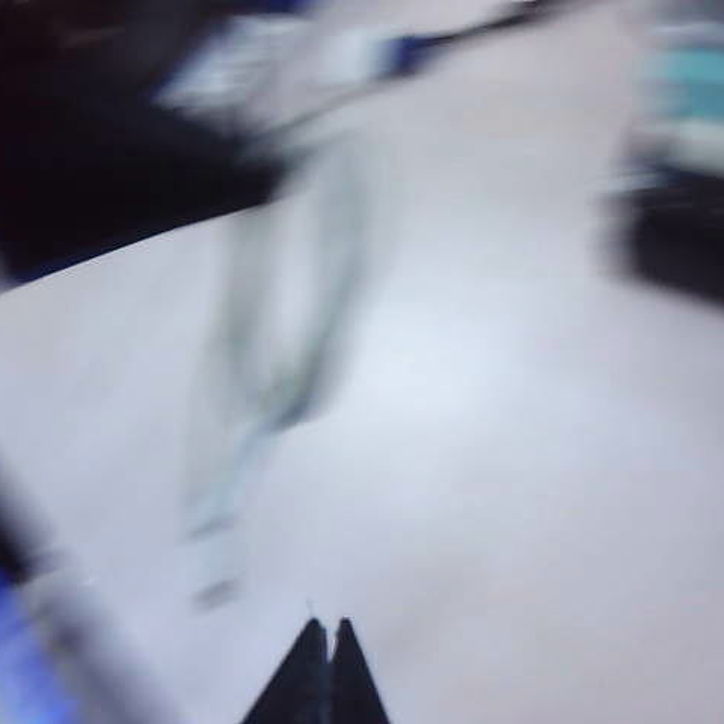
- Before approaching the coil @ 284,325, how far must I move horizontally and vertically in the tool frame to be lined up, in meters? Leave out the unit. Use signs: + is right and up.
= [-0.076, -0.139]
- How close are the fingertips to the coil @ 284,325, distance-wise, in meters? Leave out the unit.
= 0.376
